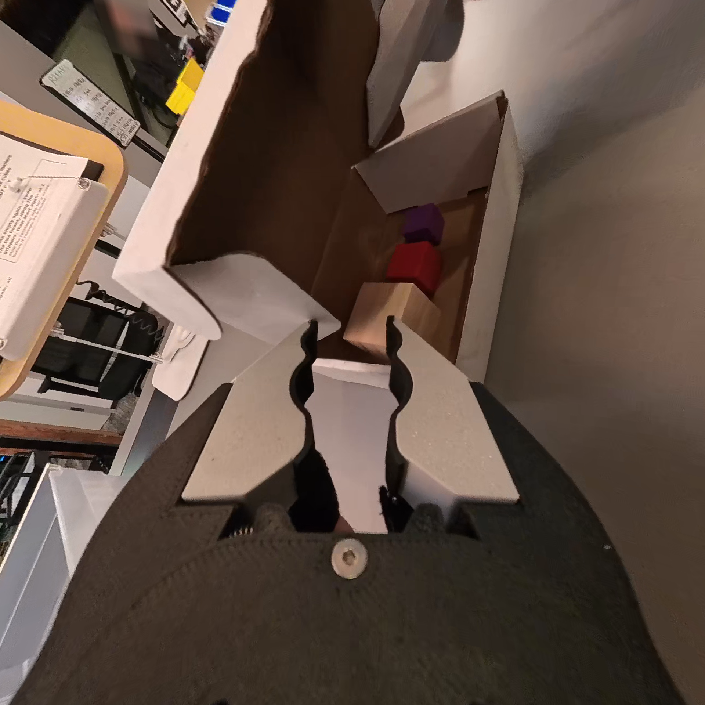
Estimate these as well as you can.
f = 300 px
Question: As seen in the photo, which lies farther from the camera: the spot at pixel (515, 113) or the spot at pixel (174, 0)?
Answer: spot at pixel (174, 0)

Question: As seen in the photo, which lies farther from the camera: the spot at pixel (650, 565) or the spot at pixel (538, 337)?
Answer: spot at pixel (538, 337)

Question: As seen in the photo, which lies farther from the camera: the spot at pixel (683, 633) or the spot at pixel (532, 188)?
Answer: spot at pixel (532, 188)

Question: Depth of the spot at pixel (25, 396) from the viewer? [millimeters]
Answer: 2816

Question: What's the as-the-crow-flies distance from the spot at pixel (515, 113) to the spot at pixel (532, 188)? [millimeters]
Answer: 72

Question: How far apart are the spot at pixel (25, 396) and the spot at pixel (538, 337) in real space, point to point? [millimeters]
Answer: 4188

